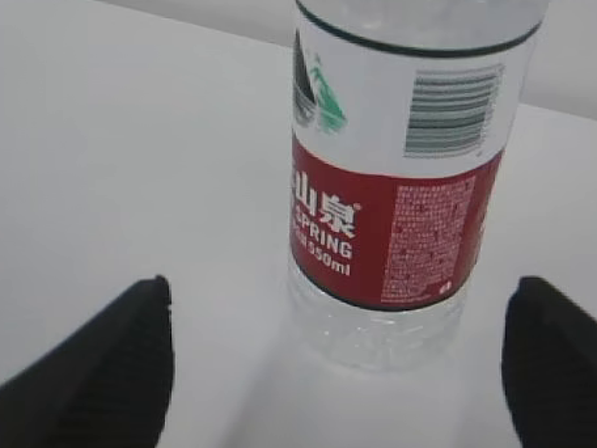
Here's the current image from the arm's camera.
Could you work out the distance between the spot at pixel (62, 38) and the spot at pixel (233, 104)?
A: 2.0 cm
B: 12.7 cm
C: 6.9 cm
D: 3.7 cm

B

Say the depth of the spot at pixel (430, 225).
A: 17.4 cm
B: 27.7 cm

A

Is the spot at pixel (26, 249) further back in the scene than the spot at pixel (233, 104)?
A: No
B: Yes

A

I need to know which is nearer the camera, the spot at pixel (350, 278) or the spot at pixel (62, 38).
A: the spot at pixel (350, 278)
B: the spot at pixel (62, 38)

A

how far between the spot at pixel (430, 225) and the spot at pixel (34, 275)
A: 66.4 cm
B: 15.7 cm
C: 32.3 cm
D: 7.6 cm

B

